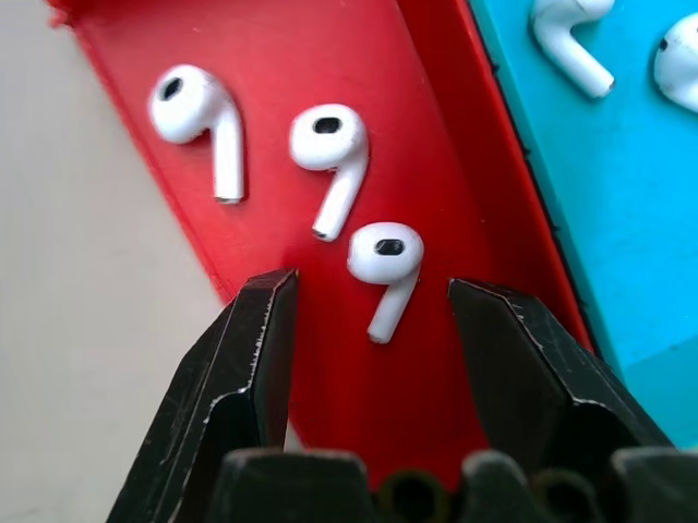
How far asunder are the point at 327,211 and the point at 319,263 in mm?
14

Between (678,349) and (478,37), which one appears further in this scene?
(678,349)

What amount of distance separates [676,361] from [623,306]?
0.023 m

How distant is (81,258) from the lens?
10.5 cm

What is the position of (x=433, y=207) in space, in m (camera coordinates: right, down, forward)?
(0.023, -0.013, 0.108)

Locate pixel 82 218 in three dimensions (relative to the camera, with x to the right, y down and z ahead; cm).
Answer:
(-6.3, -1.0, 10.4)

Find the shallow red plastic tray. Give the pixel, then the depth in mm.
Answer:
(304, 65), 104 mm

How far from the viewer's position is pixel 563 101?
0.330 feet

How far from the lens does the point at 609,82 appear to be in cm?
9.6

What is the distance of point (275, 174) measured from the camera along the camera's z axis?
0.107m

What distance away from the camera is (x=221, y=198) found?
0.104m

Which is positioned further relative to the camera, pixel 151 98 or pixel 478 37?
pixel 151 98

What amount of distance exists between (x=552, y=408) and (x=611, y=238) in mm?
63

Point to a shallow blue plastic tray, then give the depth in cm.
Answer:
(611, 185), 10.5 cm

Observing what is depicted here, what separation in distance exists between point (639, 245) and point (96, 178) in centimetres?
13.6

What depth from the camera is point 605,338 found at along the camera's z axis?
0.297 feet

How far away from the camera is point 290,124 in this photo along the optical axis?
0.345ft

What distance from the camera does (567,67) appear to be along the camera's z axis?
0.096 metres
